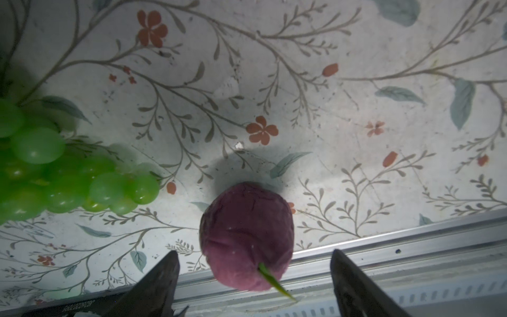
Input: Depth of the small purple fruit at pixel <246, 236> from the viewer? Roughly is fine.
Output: 3 inches
